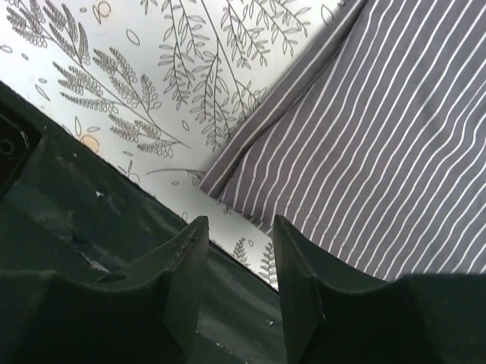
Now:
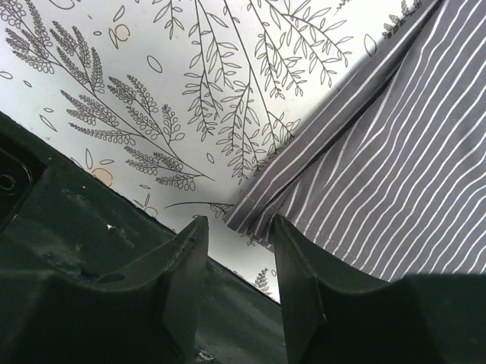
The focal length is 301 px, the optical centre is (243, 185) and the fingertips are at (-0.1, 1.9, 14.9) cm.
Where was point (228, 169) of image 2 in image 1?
[202, 137]
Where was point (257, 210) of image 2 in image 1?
[229, 175]
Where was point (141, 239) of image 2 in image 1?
[126, 207]
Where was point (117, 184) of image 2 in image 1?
[103, 150]
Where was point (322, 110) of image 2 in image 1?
[284, 77]
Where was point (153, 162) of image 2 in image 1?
[135, 130]
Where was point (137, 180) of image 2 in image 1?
[121, 147]
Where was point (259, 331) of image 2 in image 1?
[241, 306]
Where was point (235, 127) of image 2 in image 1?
[207, 95]
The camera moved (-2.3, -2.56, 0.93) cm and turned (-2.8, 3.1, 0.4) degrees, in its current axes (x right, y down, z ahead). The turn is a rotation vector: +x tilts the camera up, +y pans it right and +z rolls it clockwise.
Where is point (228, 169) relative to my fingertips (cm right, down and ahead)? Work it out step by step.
Match in image 1: (202, 137)
Lens distortion: small
With the camera's turn undone = (202, 137) rotated by (2.8, -3.1, -0.4) degrees = (184, 122)
Parallax in y = 122 − 169 = -47 px
Pixels from centre = 122 − 185 = -63 px
Depth = (focal length × move down − pixels from centre × move ahead) / parallax = (301 × (-2.56) − (-63) × 0.93) / (-47) = (-770.56 − (-58.59)) / (-47) = -711.97 / (-47) = 15.1 cm
Right of the camera = (x − centre x) × depth / focal length = (228 − 243) × 15.1 / 301 = -0.8 cm
Down from the camera = (y − centre y) × depth / focal length = (169 − 185) × 15.1 / 301 = -0.8 cm
From the fingertips = (right, down, depth) − fingertips = (-0.8, -0.8, 15.1) − (-0.1, 1.9, 14.9) = (-0.7, -2.7, 0.2) cm
Would the fingertips close on that exact spot? no
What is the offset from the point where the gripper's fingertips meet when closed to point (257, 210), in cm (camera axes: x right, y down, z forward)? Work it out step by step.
Match in image 1: (229, 175)
Lens distortion: small
With the camera's turn undone = (229, 175) rotated by (2.8, -3.1, -0.4) degrees = (212, 160)
Parallax in y = 160 − 210 = -50 px
Pixels from centre = 160 − 185 = -25 px
Depth = (focal length × move down − pixels from centre × move ahead) / parallax = (301 × (-2.56) − (-25) × 0.93) / (-50) = (-770.56 − (-23.25)) / (-50) = -747.31 / (-50) = 14.9 cm
Right of the camera = (x − centre x) × depth / focal length = (257 − 243) × 14.9 / 301 = 0.7 cm
Down from the camera = (y − centre y) × depth / focal length = (210 − 185) × 14.9 / 301 = 1.2 cm
From the fingertips = (right, down, depth) − fingertips = (0.7, 1.2, 14.9) − (-0.1, 1.9, 14.9) = (0.8, -0.7, 0.0) cm
Would the fingertips close on that exact spot? maybe
